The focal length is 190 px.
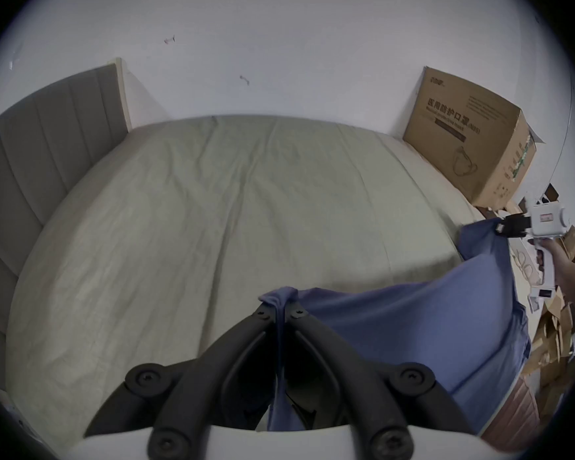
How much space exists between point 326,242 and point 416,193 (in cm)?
37.7

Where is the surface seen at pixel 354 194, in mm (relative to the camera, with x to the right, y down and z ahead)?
(147, -77, 390)

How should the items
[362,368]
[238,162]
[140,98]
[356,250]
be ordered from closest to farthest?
[362,368]
[356,250]
[238,162]
[140,98]

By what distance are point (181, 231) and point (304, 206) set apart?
218 mm

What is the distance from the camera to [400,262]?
11.10 inches

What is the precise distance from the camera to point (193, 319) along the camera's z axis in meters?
0.188

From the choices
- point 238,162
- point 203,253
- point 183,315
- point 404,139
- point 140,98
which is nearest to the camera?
point 183,315

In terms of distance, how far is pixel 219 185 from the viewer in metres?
0.353

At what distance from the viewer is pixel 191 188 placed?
1.111ft

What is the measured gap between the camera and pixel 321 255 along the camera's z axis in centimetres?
27.4

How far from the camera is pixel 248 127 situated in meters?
0.598

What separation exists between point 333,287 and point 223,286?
144mm

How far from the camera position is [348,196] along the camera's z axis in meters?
0.384

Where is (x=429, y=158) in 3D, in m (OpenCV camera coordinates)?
(0.732, -0.362, 0.742)

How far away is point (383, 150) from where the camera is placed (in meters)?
0.643

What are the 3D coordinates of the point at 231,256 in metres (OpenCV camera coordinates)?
(-0.078, 0.037, 0.253)

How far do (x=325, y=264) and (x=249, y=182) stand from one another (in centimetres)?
22.3

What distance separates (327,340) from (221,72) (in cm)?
90.1

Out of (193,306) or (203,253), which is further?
(203,253)

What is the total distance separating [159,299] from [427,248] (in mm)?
466

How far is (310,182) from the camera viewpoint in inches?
15.66

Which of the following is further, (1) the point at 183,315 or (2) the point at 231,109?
(2) the point at 231,109
